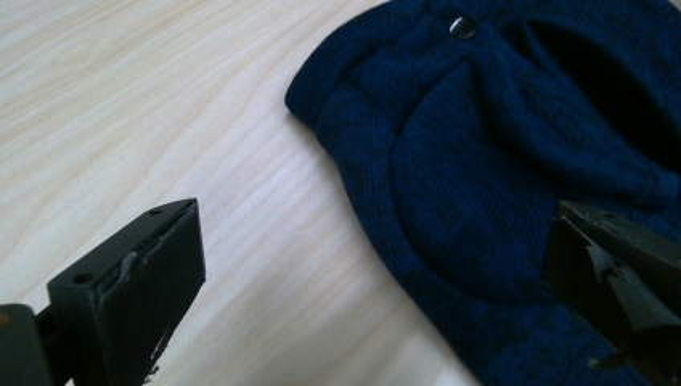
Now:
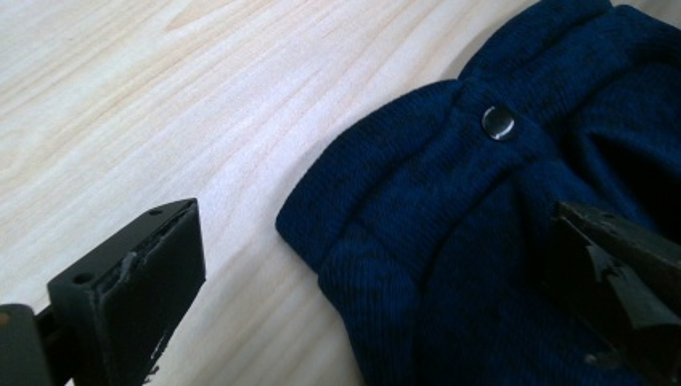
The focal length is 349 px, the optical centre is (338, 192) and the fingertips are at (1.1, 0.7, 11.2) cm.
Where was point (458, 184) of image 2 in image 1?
[427, 62]
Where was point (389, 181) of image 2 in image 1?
[371, 55]
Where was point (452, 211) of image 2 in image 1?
[421, 79]
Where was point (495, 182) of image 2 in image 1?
[457, 63]
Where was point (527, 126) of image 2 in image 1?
[484, 28]
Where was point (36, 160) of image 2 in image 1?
[103, 58]
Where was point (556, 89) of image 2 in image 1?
[508, 3]
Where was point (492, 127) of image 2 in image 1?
[458, 34]
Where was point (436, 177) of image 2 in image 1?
[408, 55]
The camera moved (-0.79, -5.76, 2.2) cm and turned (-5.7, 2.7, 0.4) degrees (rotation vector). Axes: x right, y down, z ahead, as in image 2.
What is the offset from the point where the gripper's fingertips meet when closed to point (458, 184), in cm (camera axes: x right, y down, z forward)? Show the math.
Match in image 1: (427, 62)
Lens distortion: small
With the camera's turn undone = (427, 62) rotated by (5.7, -2.7, -0.4) degrees = (412, 22)
Disparity in y = 22 - 184 = -162 px
Pixels from centre = 22 - 192 = -170 px
Depth = (focal length · move down - pixels from centre · move ahead) / disparity = (349 · (-5.76) - (-170) · 2.2) / (-162) = (-2010.24 - (-374)) / (-162) = -1636.24 / (-162) = 10.1 cm
Right of the camera = (x - centre x) · depth / focal length = (458 - 338) · 10.1 / 349 = 3.5 cm
Down from the camera = (y - centre y) · depth / focal length = (184 - 192) · 10.1 / 349 = -0.2 cm
From the fingertips = (right, down, depth) - fingertips = (3.5, -0.2, 10.1) - (1.1, 0.7, 11.2) = (2.4, -0.9, -1.1) cm
Between the fingers? maybe
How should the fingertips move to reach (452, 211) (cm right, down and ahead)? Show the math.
Match in image 1: (421, 79)
Lens distortion: small
With the camera's turn undone = (421, 79) rotated by (5.7, -2.7, -0.4) degrees = (406, 40)
Disparity in y = 40 - 211 = -171 px
Pixels from centre = 40 - 192 = -152 px
Depth = (focal length · move down - pixels from centre · move ahead) / disparity = (349 · (-5.76) - (-152) · 2.2) / (-171) = (-2010.24 - (-334.4)) / (-171) = -1675.84 / (-171) = 9.8 cm
Right of the camera = (x - centre x) · depth / focal length = (452 - 338) · 9.8 / 349 = 3.2 cm
Down from the camera = (y - centre y) · depth / focal length = (211 - 192) · 9.8 / 349 = 0.5 cm
From the fingertips = (right, down, depth) - fingertips = (3.2, 0.5, 9.8) - (1.1, 0.7, 11.2) = (2.1, -0.2, -1.4) cm
Between the fingers? maybe
